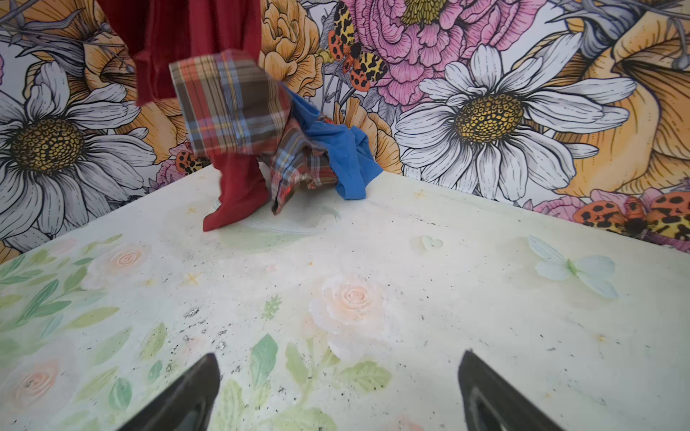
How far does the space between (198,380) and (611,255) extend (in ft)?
1.72

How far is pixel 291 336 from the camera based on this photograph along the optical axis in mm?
290

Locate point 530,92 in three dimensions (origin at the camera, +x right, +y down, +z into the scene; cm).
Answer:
(30.1, -19.8, 37.8)

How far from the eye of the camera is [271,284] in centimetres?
34.4

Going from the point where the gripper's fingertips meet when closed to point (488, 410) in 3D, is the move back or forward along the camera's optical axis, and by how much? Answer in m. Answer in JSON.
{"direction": "back", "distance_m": 0.020}

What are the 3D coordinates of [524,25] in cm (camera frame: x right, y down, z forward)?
(26.7, -27.2, 34.6)

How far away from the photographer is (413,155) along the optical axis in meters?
0.54

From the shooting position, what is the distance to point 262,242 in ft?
1.34

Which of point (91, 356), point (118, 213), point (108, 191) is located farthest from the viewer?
point (108, 191)

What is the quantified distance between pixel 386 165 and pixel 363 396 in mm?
478

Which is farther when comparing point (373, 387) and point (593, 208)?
point (593, 208)

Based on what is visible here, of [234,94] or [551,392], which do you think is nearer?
[551,392]

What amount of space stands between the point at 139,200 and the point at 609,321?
2.672ft

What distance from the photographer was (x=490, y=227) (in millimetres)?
408

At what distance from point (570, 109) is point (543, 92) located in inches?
1.70

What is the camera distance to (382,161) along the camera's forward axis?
598 mm

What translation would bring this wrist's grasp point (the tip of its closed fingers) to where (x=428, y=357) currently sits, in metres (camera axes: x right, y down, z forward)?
(0.100, 0.082, 0.170)

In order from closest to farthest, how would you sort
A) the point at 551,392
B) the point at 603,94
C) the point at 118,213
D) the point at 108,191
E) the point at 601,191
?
the point at 551,392, the point at 603,94, the point at 601,191, the point at 118,213, the point at 108,191

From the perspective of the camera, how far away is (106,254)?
41.3 centimetres

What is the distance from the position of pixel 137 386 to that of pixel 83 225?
1.305ft

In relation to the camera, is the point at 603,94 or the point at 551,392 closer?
the point at 551,392

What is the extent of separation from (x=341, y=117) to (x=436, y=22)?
26.2cm

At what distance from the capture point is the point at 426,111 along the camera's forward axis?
0.48m

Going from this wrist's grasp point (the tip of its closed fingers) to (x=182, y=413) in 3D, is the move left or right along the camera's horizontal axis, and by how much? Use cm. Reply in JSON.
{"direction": "left", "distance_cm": 4.5}

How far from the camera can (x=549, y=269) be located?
0.34 m

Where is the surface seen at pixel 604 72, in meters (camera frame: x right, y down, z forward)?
(0.358, -0.196, 0.326)

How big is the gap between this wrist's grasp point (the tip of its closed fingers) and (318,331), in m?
0.21
